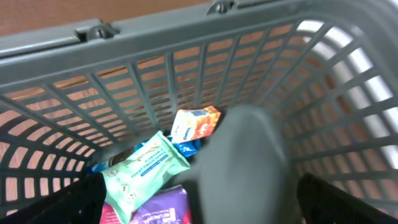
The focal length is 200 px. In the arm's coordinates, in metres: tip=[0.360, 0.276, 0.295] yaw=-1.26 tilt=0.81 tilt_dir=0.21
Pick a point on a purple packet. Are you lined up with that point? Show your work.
Purple packet: pixel (163, 208)
Where the gripper would land if it went straight down: (181, 185)
Offset right in the image ~ -0.025 m
Offset up in the image ~ -0.033 m
Image right, in the arm's axes = (cos(yaw), sin(yaw)) = (cos(-1.26), sin(-1.26)) = (0.306, -0.952)
Image up, in the arm's axes = (-sin(yaw), cos(yaw)) = (0.952, 0.306)
Move = offset right * image right + offset up * image up = -0.025 * (0.306, -0.952) + (-0.033) * (0.952, 0.306) = (-0.039, 0.014) m
New position = tip + move = (0.360, 0.276) + (-0.039, 0.014) = (0.321, 0.290) m
Distance to move = sqrt((-0.039)**2 + 0.014**2) = 0.041 m
Lined up (within 0.02 m)? 0.041 >= 0.02, so no
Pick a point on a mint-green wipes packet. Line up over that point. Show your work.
Mint-green wipes packet: pixel (144, 169)
Where the gripper would land if it went straight down: (181, 185)
Offset right in the image ~ -0.056 m
Offset up in the image ~ 0.020 m
Image right, in the arm's axes = (cos(yaw), sin(yaw)) = (cos(-1.26), sin(-1.26)) = (0.306, -0.952)
Image up, in the arm's axes = (-sin(yaw), cos(yaw)) = (0.952, 0.306)
Move = offset right * image right + offset up * image up = -0.056 * (0.306, -0.952) + 0.020 * (0.952, 0.306) = (0.002, 0.059) m
New position = tip + move = (0.360, 0.276) + (0.002, 0.059) = (0.362, 0.335) m
Distance to move = sqrt(0.002**2 + 0.059**2) = 0.059 m
Lined up to begin with (within 0.02 m)? 0.059 >= 0.02, so no
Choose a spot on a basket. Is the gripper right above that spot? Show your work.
Basket: pixel (186, 37)
Where the gripper would land if it went straight down: (181, 185)
Offset right in the image ~ -0.008 m (measured in the arm's xy plane; from this camera angle, the point appears right of the landing spot)
Offset up in the image ~ 0.120 m
Image right, in the arm's axes = (cos(yaw), sin(yaw)) = (cos(-1.26), sin(-1.26)) = (0.306, -0.952)
Image up, in the arm's axes = (-sin(yaw), cos(yaw)) = (0.952, 0.306)
Move = offset right * image right + offset up * image up = -0.008 * (0.306, -0.952) + 0.120 * (0.952, 0.306) = (0.112, 0.044) m
New position = tip + move = (0.360, 0.276) + (0.112, 0.044) = (0.472, 0.320) m
Distance to move = sqrt(0.112**2 + 0.044**2) = 0.120 m
Lined up (within 0.02 m)? 0.120 >= 0.02, so no
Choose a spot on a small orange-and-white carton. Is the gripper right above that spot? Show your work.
Small orange-and-white carton: pixel (194, 122)
Where the gripper would land if it went straight down: (181, 185)
Offset right in the image ~ 0.014 m
Offset up in the image ~ 0.092 m
Image right, in the arm's axes = (cos(yaw), sin(yaw)) = (cos(-1.26), sin(-1.26)) = (0.306, -0.952)
Image up, in the arm's axes = (-sin(yaw), cos(yaw)) = (0.952, 0.306)
Move = offset right * image right + offset up * image up = 0.014 * (0.306, -0.952) + 0.092 * (0.952, 0.306) = (0.092, 0.015) m
New position = tip + move = (0.360, 0.276) + (0.092, 0.015) = (0.452, 0.291) m
Distance to move = sqrt(0.092**2 + 0.015**2) = 0.093 m
Lined up (within 0.02 m)? 0.093 >= 0.02, so no
